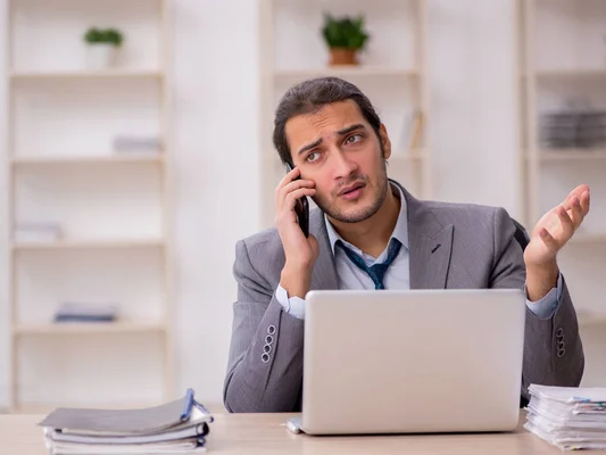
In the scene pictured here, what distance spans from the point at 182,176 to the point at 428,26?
5.09 ft

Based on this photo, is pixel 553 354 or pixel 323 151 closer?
pixel 553 354

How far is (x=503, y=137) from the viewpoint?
546 cm

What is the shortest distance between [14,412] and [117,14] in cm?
212

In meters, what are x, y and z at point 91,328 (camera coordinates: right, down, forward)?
(-1.06, 0.50, 5.01)

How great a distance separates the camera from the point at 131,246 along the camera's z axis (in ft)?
17.2

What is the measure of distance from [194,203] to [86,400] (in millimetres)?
1186

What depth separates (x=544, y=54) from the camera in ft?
18.1

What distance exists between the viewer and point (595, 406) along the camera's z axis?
1597mm

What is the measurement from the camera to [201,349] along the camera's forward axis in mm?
5347

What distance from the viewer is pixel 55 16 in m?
5.30

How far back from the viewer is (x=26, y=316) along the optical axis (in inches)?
208

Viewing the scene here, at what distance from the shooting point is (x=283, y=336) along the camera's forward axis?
2.00 meters

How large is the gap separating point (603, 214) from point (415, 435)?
13.4 feet

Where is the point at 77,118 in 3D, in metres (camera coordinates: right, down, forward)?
(-1.19, -0.57, 5.29)

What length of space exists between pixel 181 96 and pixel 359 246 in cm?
311

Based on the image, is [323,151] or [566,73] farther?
[566,73]

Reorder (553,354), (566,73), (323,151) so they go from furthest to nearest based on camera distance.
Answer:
(566,73) → (323,151) → (553,354)

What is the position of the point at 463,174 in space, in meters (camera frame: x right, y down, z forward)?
(0.87, -0.29, 5.46)

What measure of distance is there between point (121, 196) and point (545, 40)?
2.45m

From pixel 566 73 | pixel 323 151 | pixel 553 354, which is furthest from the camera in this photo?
pixel 566 73

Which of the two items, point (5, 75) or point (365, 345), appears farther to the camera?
point (5, 75)

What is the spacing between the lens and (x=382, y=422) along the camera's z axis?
1.65 m
